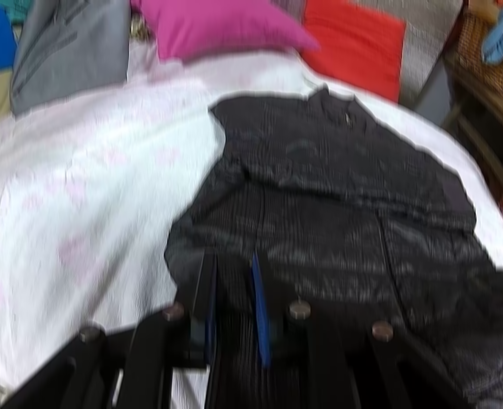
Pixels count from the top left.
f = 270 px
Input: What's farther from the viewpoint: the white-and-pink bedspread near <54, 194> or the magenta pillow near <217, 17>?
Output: The magenta pillow.
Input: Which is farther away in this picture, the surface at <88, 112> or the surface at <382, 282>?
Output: The surface at <88, 112>.
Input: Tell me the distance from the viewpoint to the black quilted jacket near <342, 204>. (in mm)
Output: 340mm.
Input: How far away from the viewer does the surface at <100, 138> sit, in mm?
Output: 335mm.
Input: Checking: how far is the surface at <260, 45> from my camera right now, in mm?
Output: 508mm.
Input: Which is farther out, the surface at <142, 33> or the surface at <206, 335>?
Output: The surface at <142, 33>.
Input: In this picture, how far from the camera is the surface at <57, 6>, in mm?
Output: 369mm.
